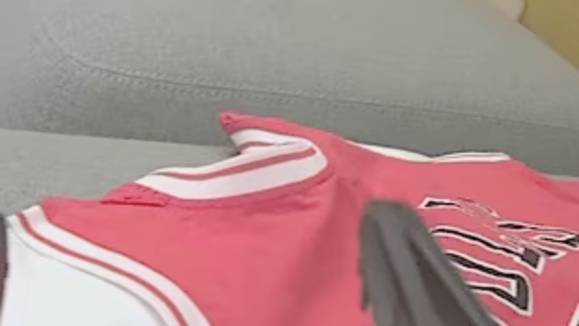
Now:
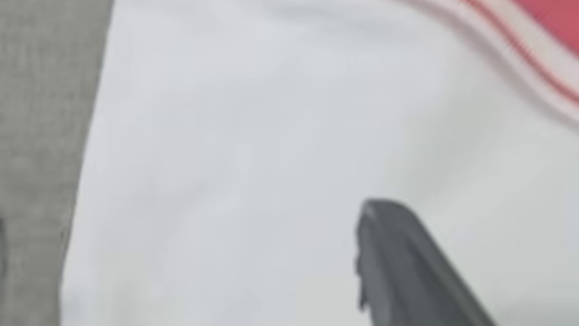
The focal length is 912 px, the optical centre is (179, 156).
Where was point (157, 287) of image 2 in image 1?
out of view
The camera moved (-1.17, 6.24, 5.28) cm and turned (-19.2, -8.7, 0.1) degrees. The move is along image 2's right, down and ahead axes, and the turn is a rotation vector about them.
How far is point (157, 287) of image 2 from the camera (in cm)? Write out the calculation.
Match in image 1: out of view, so can't triangulate
Depth ~ 15.1 cm
